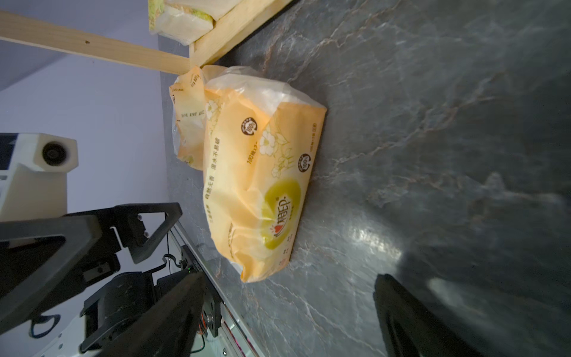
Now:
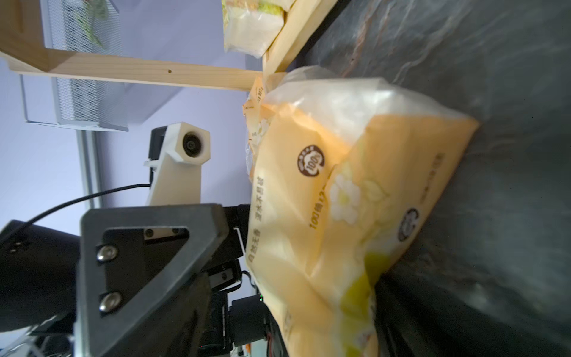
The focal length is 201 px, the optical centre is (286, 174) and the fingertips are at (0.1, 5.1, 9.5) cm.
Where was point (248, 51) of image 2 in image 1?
[176, 38]
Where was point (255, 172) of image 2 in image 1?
[213, 135]
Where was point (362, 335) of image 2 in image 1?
[272, 227]
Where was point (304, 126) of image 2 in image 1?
[245, 106]
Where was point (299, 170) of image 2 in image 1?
[242, 132]
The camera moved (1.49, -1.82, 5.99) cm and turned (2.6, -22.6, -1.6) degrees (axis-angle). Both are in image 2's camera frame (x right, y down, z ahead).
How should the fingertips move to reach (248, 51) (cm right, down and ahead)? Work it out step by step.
Match in image 1: (176, 38)
Lens distortion: small
Corrected for the turn = (176, 38) rotated by (-2.6, 22.6, 1.6) degrees = (269, 64)
Disparity in x = 269 - 248 = 21 px
Pixels from centre = 269 - 286 = -17 px
Depth = (focal length * move right - pixels from centre * move ahead) / disparity = (201 * 1.49 - (-17) * 5.99) / 21 = (299.49 - (-101.83)) / 21 = 401.32 / 21 = 19.1 cm
Right of the camera ≈ -3.6 cm
Down from the camera ≈ -10.9 cm
From the fingertips = (right, down, depth) - fingertips = (-3.6, -10.9, 19.1) - (0.1, 5.1, 9.5) = (-3.7, -16.0, 9.6) cm
Between the fingers? no
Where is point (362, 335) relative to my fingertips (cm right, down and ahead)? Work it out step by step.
Match in image 1: (272, 227)
Lens distortion: small
Corrected for the turn = (272, 227) rotated by (-2.6, 22.6, 1.6) degrees = (352, 241)
Disparity in y = 241 - 335 = -94 px
Pixels from centre = 241 - 174 = 67 px
Depth = (focal length * move down - pixels from centre * move ahead) / disparity = (201 * (-1.82) - 67 * 5.99) / (-94) = (-365.82 - 401.33) / (-94) = -767.15 / (-94) = 8.2 cm
Right of the camera ≈ 3.1 cm
Down from the camera ≈ 6.1 cm
From the fingertips = (right, down, depth) - fingertips = (3.1, 6.1, 8.2) - (0.1, 5.1, 9.5) = (3.0, 1.0, -1.3) cm
Between the fingers? maybe
